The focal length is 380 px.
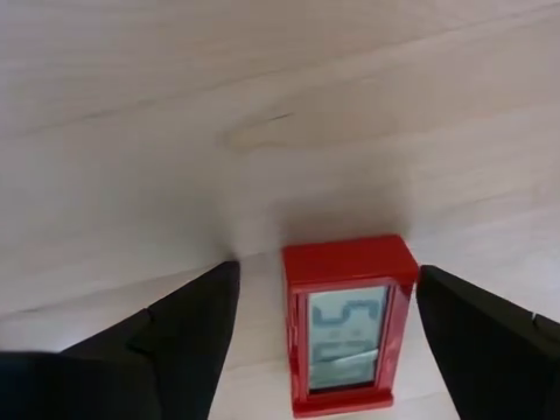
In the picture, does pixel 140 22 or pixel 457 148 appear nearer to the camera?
pixel 140 22

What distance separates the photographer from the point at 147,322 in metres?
0.07

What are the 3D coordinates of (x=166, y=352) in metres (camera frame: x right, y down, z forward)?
(-0.019, 0.024, 0.063)

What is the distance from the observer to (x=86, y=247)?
0.10 m

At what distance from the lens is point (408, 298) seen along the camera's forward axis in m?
0.10

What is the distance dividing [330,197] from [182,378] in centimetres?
5.5

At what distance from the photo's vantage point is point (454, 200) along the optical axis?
0.10 meters

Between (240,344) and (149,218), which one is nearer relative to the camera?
(149,218)

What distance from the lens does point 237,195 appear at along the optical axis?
0.10 meters

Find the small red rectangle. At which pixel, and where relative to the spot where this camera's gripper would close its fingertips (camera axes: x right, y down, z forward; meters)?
(349,327), offset (0.007, 0.013, -0.002)

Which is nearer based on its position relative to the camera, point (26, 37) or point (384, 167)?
point (26, 37)

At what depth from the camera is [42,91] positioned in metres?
0.08

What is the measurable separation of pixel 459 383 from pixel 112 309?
0.307 feet

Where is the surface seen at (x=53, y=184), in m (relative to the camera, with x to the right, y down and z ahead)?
(-0.053, -0.006, 0.089)

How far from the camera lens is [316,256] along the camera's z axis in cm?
10.3

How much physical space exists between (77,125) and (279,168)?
4.5 centimetres

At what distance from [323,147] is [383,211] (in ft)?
0.09

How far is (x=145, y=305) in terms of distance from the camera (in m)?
0.11
